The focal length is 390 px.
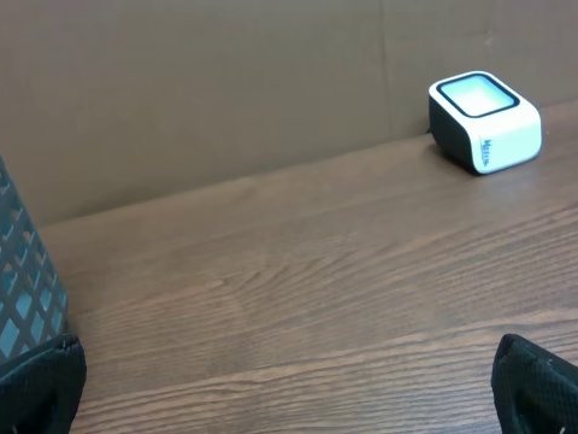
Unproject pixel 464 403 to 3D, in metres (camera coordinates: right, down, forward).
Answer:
(0.109, 0.116, 0.243)

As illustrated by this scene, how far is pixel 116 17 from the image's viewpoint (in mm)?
507

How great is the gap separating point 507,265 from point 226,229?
1.024 ft

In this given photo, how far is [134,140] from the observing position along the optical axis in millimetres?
590

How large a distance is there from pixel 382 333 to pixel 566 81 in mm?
530

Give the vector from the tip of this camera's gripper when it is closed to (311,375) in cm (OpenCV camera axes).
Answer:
(1.8, 8.1, 18.9)

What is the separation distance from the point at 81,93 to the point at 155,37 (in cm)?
13.8

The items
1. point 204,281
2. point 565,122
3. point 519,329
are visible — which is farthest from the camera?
point 565,122

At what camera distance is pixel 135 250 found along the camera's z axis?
1.654 ft

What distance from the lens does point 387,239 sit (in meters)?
0.405

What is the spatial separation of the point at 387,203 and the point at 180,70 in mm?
338

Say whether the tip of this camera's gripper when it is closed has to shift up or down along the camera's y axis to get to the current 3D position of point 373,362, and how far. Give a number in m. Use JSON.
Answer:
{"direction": "down", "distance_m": 0.071}

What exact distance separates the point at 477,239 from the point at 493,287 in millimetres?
68

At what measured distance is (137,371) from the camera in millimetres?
324

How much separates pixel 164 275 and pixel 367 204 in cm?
25.1

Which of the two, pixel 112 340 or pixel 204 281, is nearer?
pixel 112 340

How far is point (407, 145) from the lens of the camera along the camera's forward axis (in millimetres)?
590

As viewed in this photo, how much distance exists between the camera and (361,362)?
0.936 feet

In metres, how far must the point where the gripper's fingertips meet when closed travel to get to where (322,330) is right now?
0.233

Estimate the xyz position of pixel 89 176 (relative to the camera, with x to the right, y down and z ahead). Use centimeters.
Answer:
(-31.7, -6.4, 61.4)

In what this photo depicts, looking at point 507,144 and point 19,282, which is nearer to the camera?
point 19,282

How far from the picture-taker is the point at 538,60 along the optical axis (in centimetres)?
56.6

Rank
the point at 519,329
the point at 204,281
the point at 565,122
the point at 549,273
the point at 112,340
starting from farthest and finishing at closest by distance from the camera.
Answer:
the point at 565,122
the point at 204,281
the point at 112,340
the point at 549,273
the point at 519,329

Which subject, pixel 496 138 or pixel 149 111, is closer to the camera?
pixel 496 138

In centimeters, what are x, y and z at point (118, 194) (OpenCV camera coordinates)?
(-27.8, -3.6, 63.2)

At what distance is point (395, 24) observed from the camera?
1.740ft

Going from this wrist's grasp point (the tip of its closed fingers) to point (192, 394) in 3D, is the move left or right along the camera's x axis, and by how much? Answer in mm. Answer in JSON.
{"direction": "left", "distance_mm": 71}
